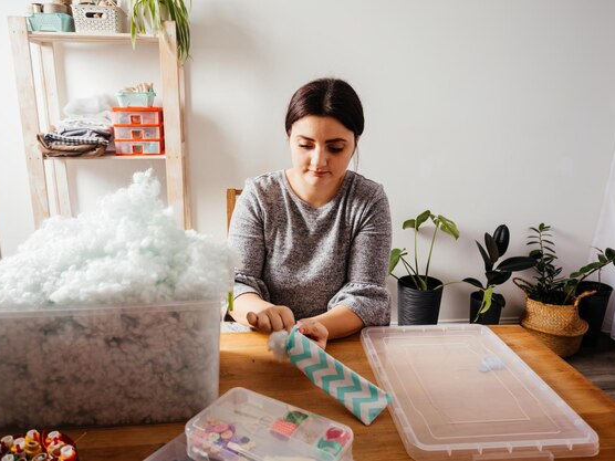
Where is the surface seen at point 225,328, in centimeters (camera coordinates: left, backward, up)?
(21, -110, -25)

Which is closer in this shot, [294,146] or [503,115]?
[294,146]

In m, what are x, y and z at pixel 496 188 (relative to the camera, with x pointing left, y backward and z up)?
(-1.06, -2.45, 0.24)

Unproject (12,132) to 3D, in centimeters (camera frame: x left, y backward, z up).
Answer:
(141, -205, 47)

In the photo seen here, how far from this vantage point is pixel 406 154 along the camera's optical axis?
92.2 inches

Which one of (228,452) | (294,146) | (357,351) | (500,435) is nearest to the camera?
(228,452)

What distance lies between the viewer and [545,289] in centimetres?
244

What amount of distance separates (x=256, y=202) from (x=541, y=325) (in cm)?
186

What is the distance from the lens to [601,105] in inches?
95.0

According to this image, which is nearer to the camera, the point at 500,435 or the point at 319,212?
the point at 500,435

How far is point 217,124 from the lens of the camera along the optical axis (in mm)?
2189

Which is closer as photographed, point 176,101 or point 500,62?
point 176,101

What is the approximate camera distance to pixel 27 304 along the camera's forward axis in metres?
0.51

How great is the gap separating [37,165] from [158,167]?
1.72ft

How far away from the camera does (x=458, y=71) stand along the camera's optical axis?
7.43ft

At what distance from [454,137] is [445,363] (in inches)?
71.1

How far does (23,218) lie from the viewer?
214cm

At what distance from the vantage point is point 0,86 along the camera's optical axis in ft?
6.56

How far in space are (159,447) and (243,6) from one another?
2.02 meters

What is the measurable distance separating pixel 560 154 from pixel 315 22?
153 centimetres

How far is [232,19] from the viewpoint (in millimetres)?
2067

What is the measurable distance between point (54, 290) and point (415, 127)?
2089 mm

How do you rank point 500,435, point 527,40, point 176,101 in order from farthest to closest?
point 527,40, point 176,101, point 500,435
